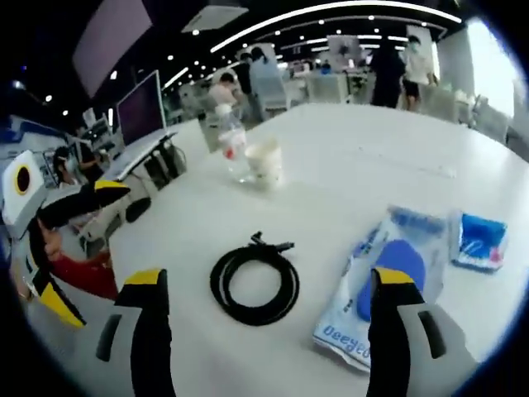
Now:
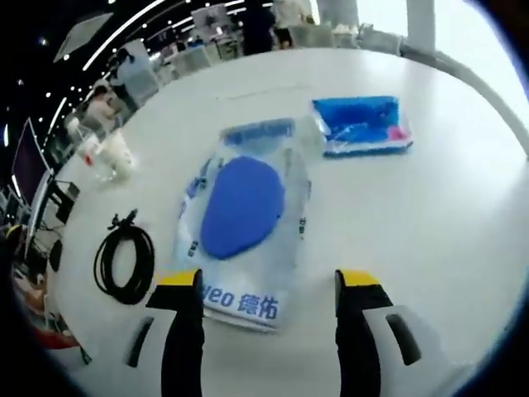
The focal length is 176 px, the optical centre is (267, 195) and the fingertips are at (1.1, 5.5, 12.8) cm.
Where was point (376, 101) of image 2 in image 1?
[496, 226]
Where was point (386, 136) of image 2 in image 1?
[489, 256]
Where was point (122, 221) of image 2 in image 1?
[270, 245]
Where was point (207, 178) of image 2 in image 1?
[373, 246]
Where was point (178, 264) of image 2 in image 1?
[331, 314]
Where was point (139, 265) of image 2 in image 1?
[278, 296]
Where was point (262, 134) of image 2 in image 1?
[421, 226]
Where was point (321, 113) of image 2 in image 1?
[463, 226]
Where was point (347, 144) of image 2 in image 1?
[467, 256]
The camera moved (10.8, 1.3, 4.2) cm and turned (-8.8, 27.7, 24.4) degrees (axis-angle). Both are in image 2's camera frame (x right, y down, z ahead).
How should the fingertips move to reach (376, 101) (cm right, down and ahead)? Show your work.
Match in image 1: (496, 226)
Lens distortion: too large to triangulate
Depth by eye ~ 16.6 cm
Right of the camera ~ 13.6 cm
Down from the camera ~ -11.8 cm
From the fingertips = (right, down, depth) - fingertips = (13.6, -11.8, 16.6) - (1.1, 5.5, 12.8) = (12.5, -17.3, 3.8) cm
If I closed now, would that point be between the fingertips? no
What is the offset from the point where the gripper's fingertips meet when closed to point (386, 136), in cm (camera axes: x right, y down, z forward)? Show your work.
Match in image 1: (489, 256)
Lens distortion: too large to triangulate
Depth by eye ~ 17.8 cm
Right of the camera ~ 15.2 cm
Down from the camera ~ -7.5 cm
From the fingertips = (right, down, depth) - fingertips = (15.2, -7.5, 17.8) - (1.1, 5.5, 12.8) = (14.1, -13.0, 5.0) cm
If I closed now, would that point be between the fingertips? no
